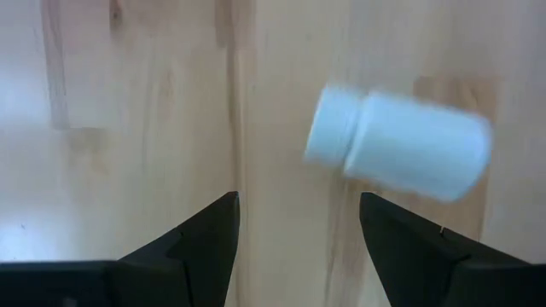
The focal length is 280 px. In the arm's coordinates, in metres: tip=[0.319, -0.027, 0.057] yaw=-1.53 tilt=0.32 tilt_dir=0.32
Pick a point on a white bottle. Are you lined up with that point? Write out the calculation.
White bottle: pixel (406, 143)
Going straight down, the gripper lands at: (301, 183)
Offset right in the picture ≈ 0.046 m
Offset up in the picture ≈ 0.023 m
Picture right, in the arm's axes = (cos(yaw), sin(yaw)) = (cos(-1.53), sin(-1.53)) = (0.041, -0.999)
Picture up, in the arm's axes = (-sin(yaw), cos(yaw)) = (0.999, 0.041)
Move = offset right × picture right + offset up × picture up = 0.046 × (0.041, -0.999) + 0.023 × (0.999, 0.041) = (0.025, -0.045) m
New position = tip + move = (0.319, -0.027) + (0.025, -0.045) = (0.344, -0.072) m
Distance to move = √(0.025² + (-0.045)²) = 0.051 m
Lined up (within 0.02 m)? 0.051 ≥ 0.02, so no
